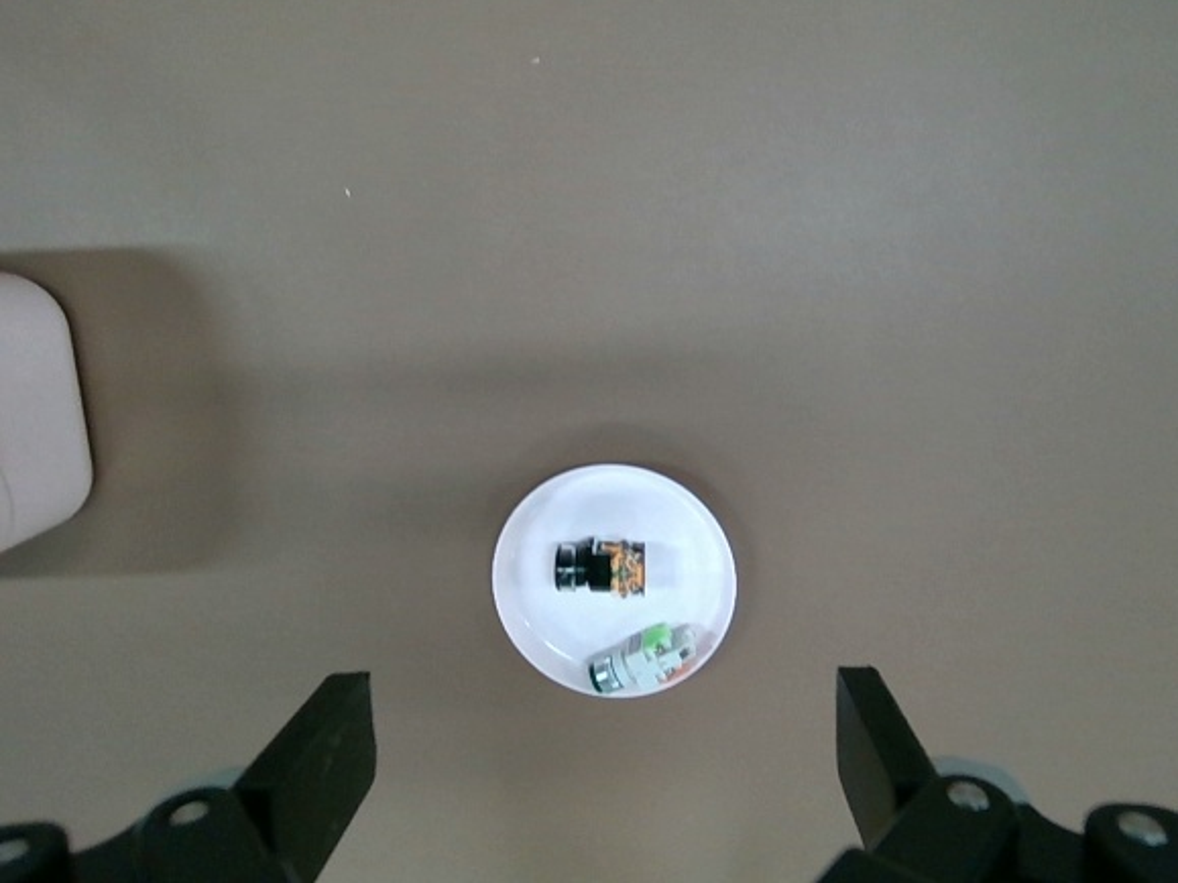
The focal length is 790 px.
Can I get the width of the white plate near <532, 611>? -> 18.6 cm.
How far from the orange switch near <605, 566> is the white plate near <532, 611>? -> 8.4 cm.
